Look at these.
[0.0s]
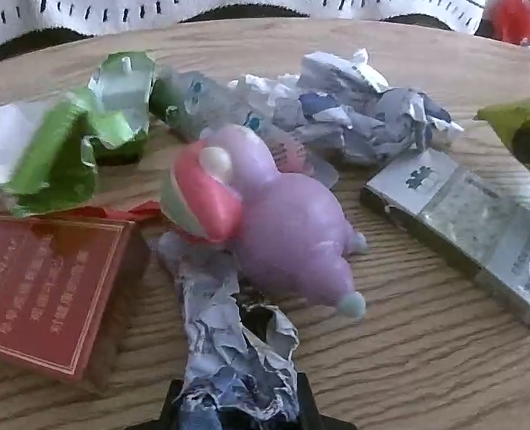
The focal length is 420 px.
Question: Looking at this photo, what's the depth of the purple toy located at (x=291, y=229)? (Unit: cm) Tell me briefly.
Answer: Estimated at 12.1 centimetres.

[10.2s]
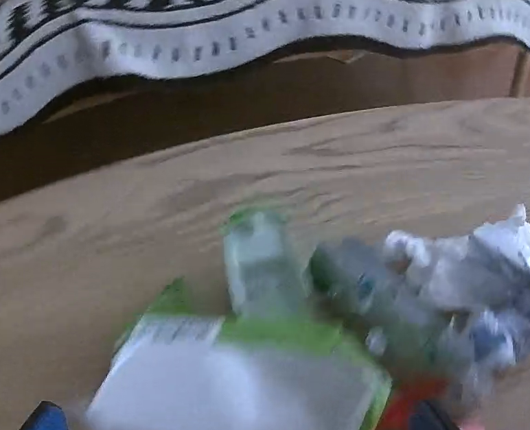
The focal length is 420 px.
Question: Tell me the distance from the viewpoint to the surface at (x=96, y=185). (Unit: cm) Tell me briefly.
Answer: Roughly 28.8 centimetres from the viewpoint.

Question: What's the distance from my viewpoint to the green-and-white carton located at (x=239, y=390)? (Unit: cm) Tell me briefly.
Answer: It's about 14.6 centimetres away.

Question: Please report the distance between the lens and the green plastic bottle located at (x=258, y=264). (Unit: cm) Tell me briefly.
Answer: Depth: 20.6 centimetres.

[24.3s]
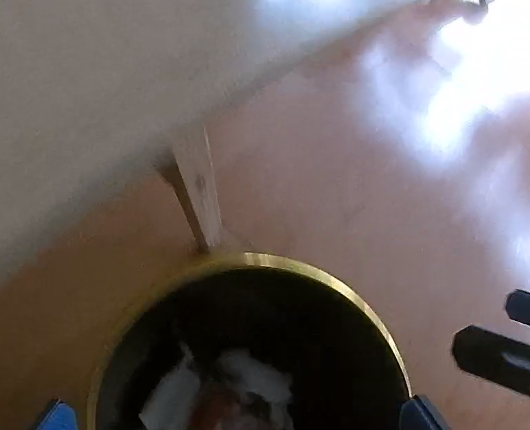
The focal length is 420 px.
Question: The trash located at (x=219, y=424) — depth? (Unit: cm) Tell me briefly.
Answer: It's about 41.5 centimetres away.

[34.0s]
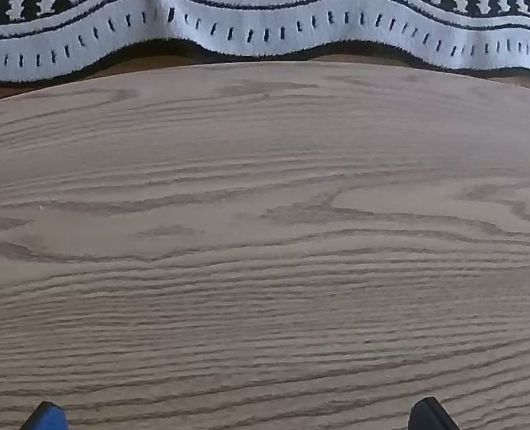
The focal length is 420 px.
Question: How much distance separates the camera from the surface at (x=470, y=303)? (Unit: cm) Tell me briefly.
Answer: 18.6 centimetres, roughly.

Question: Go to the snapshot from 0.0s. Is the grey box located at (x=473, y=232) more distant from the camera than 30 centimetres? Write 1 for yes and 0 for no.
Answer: 0

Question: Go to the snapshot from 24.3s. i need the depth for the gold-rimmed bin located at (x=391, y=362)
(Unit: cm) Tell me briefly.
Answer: About 32.1 centimetres.

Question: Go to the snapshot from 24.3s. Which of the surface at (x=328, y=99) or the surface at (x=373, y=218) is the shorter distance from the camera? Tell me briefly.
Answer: The surface at (x=373, y=218) is closer to the camera.

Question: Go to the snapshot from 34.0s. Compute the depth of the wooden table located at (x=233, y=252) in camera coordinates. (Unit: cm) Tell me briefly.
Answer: Roughly 20.3 centimetres from the viewpoint.

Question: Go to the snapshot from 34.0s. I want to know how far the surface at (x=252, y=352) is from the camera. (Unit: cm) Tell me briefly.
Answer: 16.4 centimetres.

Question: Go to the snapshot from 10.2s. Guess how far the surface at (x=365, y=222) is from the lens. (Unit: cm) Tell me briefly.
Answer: About 25.1 centimetres from the camera.

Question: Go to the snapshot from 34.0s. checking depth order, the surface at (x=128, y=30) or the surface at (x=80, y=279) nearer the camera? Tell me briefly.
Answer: The surface at (x=80, y=279) is nearer the lens.

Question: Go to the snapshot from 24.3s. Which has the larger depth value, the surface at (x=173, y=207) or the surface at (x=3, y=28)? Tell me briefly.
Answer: the surface at (x=173, y=207)

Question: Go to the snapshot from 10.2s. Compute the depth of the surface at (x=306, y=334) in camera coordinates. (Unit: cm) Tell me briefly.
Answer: 16.0 centimetres, roughly.

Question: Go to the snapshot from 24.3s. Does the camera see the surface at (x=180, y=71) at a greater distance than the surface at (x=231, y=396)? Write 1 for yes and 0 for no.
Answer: 0

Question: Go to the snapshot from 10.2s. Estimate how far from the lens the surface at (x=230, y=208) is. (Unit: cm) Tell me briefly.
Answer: Close to 26.3 centimetres.

